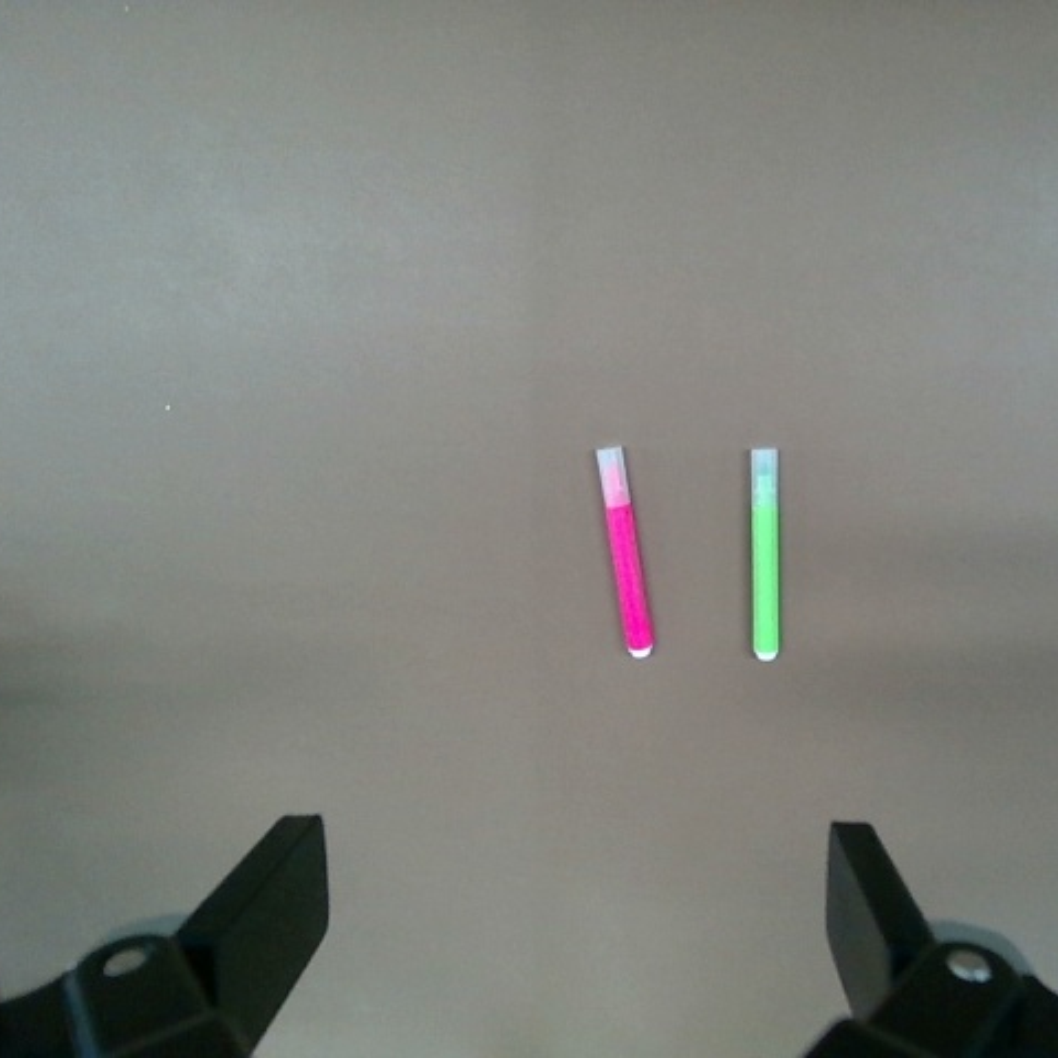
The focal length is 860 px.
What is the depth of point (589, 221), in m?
0.493
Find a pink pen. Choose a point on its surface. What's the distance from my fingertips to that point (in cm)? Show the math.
Where the fingertips would meet: pixel (586, 843), depth ~ 16.4 cm
Pink pen: pixel (629, 583), depth ~ 52.6 cm
Forward = object depth - fingertip depth = 52.6 - 16.4 = 36.2 cm
Right of the fingertips ~ 0.3 cm
Down from the fingertips ~ -2.9 cm
Distance = sqrt(forward**2 + right**2 + down**2) = sqrt(36.2**2 + 0.3**2 + (-2.9)**2) = 36.3 cm
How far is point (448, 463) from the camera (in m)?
0.522
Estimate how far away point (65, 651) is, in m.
0.549
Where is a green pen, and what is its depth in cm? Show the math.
Pixel: (761, 457)
Opposite edges: (764, 448), (766, 660)
Size in pixels = sqrt((766 - 764)**2 + (660 - 448)**2) = 212 px
Physical size ~ 13.1 cm
Distance = focal length * physical size / size in pixels = 860 * 13.1 / 212 = 53.1 cm
